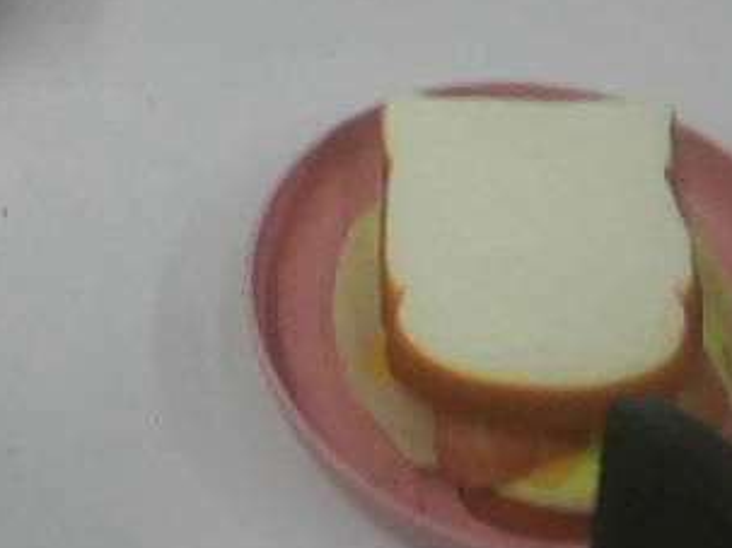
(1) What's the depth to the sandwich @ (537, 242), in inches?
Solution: Its depth is about 16.3 inches.
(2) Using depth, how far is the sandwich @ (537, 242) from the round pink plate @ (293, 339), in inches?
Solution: They're about 3.7 inches apart.
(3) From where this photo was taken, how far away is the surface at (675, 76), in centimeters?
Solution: About 55.6 centimeters.
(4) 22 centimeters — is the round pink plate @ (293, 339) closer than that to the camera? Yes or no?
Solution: no
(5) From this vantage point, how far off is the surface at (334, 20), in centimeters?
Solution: That's 57.6 centimeters.
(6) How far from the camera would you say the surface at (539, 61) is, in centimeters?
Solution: 55.9 centimeters from the camera.
